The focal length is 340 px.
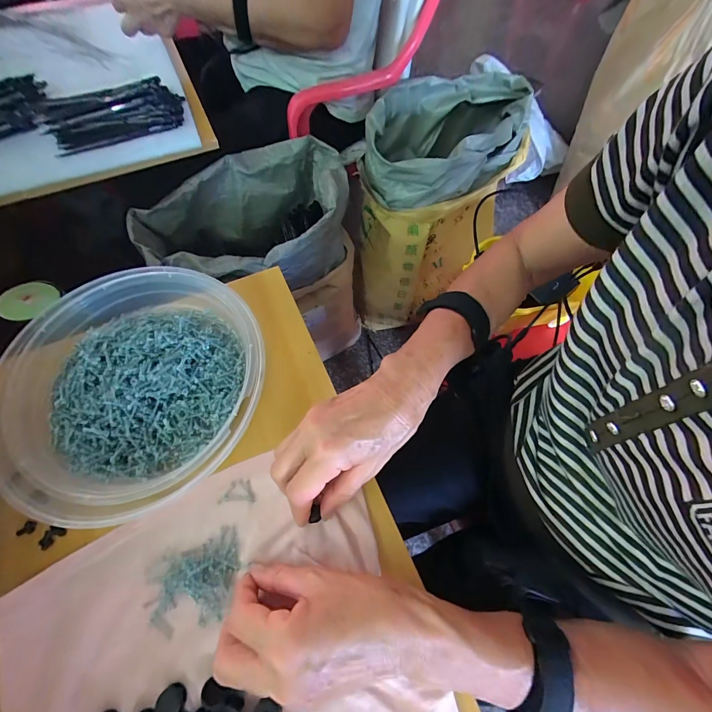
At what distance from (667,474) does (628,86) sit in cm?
100.5

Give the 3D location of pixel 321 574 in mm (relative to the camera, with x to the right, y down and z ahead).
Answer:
(-23, 146, 226)

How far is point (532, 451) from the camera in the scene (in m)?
0.327

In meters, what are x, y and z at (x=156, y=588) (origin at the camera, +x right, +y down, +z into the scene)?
(-0.152, 0.176, 0.257)

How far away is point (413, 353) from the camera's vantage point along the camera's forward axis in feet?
0.912

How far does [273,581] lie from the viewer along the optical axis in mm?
240

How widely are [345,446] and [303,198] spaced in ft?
2.005

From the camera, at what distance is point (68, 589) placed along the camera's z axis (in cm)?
24.9

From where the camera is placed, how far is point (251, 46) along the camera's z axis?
59.8cm

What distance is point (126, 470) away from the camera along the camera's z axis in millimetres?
279

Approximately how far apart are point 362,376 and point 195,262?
0.504m

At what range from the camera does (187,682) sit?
23.5cm

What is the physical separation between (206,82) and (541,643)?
0.851 metres

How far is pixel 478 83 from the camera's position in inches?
26.99

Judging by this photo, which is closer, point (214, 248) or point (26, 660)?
point (26, 660)

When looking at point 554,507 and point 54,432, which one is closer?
point 54,432

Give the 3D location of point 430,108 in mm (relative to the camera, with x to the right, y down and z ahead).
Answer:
(156, -517, 709)

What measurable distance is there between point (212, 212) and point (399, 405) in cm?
59.0

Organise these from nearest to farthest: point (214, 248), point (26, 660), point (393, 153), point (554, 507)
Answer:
point (26, 660), point (554, 507), point (214, 248), point (393, 153)

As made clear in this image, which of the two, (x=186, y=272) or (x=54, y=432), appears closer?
(x=54, y=432)

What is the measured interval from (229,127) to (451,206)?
468 mm

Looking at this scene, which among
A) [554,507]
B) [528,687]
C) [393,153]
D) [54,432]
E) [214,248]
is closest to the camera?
[528,687]

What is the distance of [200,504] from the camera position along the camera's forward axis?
0.936 ft
